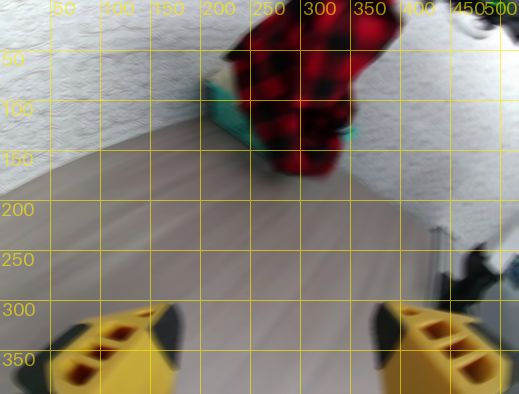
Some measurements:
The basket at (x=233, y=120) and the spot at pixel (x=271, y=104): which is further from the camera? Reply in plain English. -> As for the basket at (x=233, y=120) and the spot at pixel (x=271, y=104), the farther away is the basket at (x=233, y=120).
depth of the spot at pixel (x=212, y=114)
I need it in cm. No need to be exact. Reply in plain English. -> The z-distance from the camera to the spot at pixel (x=212, y=114) is 79 cm.
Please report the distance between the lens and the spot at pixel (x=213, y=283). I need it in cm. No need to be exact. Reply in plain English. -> The depth of the spot at pixel (x=213, y=283) is 36 cm.
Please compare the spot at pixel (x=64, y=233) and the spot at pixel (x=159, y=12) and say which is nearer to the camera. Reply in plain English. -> In the comparison between the spot at pixel (x=64, y=233) and the spot at pixel (x=159, y=12), the closer to the camera is the spot at pixel (x=64, y=233).
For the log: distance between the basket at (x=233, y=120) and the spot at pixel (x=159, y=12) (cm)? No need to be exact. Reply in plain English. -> The estimated distance from the spot at pixel (x=159, y=12) to the basket at (x=233, y=120) is 35 cm.
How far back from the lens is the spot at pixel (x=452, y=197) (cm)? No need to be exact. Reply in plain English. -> The spot at pixel (x=452, y=197) lies at roughly 67 cm from the camera.
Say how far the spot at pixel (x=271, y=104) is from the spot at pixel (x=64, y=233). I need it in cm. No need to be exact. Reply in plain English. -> The estimated distance from the spot at pixel (x=64, y=233) to the spot at pixel (x=271, y=104) is 39 cm.
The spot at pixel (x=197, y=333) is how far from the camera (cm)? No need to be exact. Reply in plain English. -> The spot at pixel (x=197, y=333) appears at a camera distance of 29 cm.
